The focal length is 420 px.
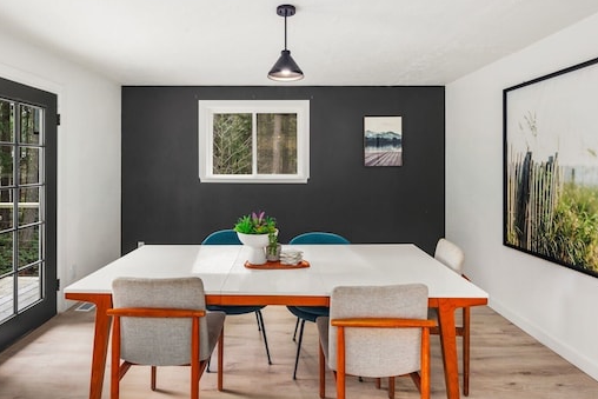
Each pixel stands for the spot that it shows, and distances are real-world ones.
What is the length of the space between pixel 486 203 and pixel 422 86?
1.64 m

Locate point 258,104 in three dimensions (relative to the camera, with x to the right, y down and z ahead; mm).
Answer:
(-482, -1123, 4885)

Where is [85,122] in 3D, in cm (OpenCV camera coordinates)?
(-210, -75, 399)

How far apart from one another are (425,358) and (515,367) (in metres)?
1.37

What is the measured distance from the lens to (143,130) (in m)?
4.84

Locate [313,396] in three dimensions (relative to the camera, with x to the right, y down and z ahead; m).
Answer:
(0.08, 1.14, 2.47)

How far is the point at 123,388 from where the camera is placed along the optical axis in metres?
2.49

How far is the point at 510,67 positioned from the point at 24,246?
14.0ft

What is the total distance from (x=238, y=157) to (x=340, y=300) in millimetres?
3429

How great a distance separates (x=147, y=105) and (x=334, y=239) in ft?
9.52

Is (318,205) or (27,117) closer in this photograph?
(27,117)

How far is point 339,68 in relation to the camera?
4112 mm

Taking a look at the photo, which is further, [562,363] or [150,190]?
[150,190]

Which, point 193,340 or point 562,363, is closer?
point 193,340

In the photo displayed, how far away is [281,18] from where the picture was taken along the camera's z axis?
2701 millimetres

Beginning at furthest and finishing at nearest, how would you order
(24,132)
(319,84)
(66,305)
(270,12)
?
(319,84) → (66,305) → (24,132) → (270,12)

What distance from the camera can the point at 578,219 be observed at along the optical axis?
2904 millimetres

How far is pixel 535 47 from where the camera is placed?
335 centimetres

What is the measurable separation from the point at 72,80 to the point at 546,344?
4530mm

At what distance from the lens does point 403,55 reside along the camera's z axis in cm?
370

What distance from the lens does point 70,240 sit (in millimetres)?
3751

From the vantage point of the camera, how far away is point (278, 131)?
16.4 ft

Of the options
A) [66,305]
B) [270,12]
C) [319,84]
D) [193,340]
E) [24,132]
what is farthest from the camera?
[319,84]
